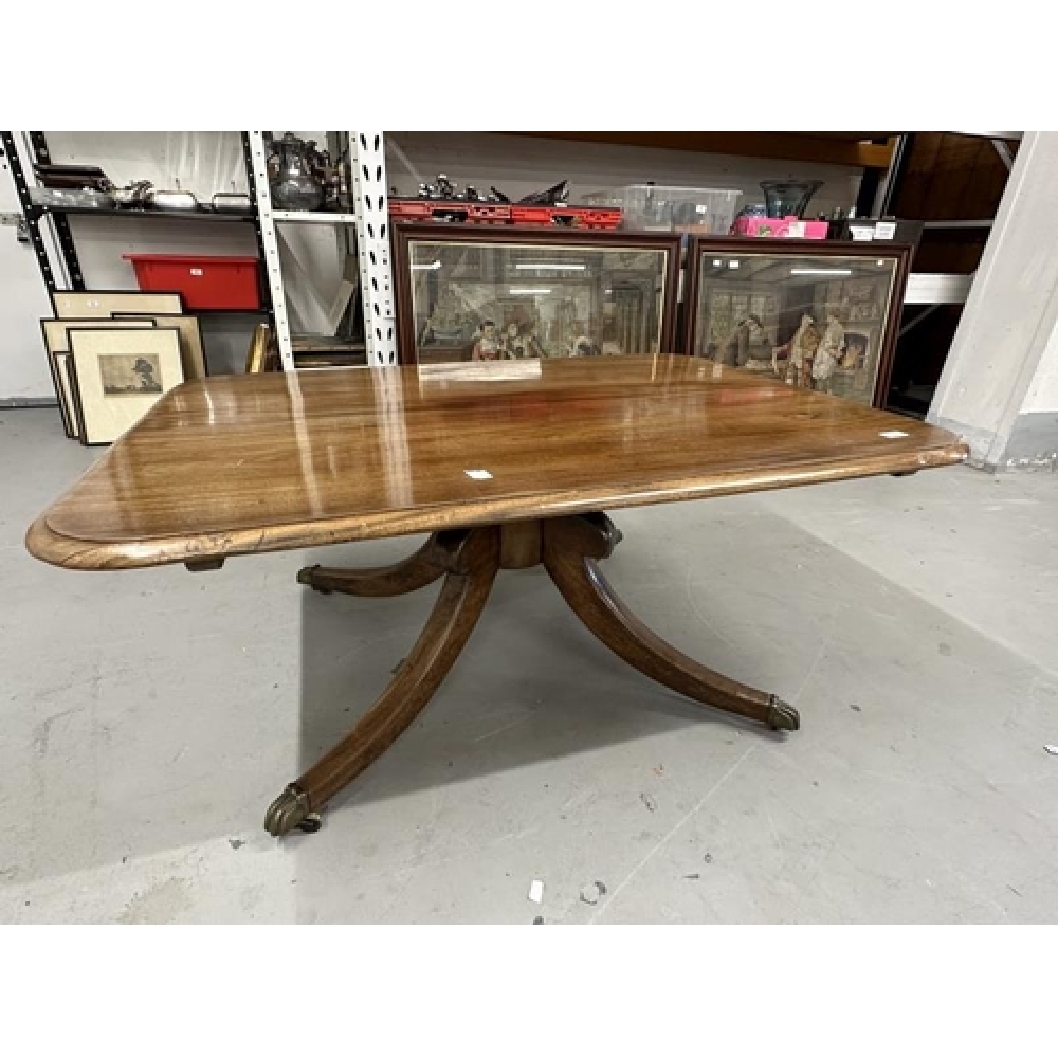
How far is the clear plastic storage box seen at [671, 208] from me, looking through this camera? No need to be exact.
2.7 meters
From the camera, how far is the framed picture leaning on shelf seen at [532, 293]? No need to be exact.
2.6 meters
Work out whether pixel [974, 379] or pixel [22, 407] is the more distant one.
pixel [22, 407]
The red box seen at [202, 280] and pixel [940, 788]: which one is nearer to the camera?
pixel [940, 788]
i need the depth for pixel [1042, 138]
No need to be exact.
2.4 meters
